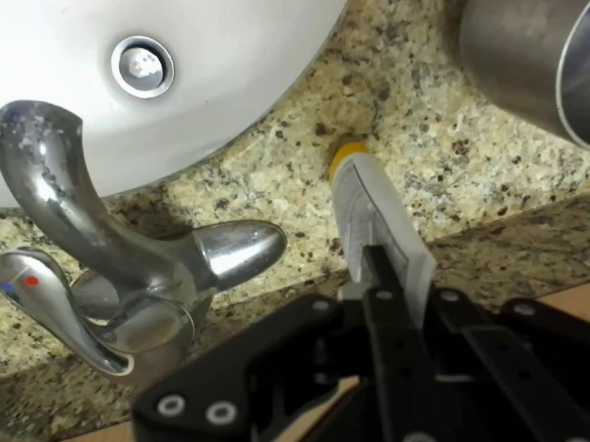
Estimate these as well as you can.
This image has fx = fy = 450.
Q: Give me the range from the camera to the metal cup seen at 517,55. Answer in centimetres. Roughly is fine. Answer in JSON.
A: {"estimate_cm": 18}
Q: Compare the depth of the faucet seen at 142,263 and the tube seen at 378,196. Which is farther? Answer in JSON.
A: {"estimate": "faucet"}
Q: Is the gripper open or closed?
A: The gripper looks closed around an item.
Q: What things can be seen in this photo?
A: A sink basin with a drain, a faucet, a white tube with a yellow cap, a metal cup, a speckled countertop and a black gripper are in view.
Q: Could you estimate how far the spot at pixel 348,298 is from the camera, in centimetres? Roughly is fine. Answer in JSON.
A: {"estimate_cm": 14}
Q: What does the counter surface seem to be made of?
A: It seems to be made of speckled stone, such as granite.
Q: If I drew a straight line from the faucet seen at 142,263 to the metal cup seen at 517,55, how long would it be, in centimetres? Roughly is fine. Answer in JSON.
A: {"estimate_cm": 21}
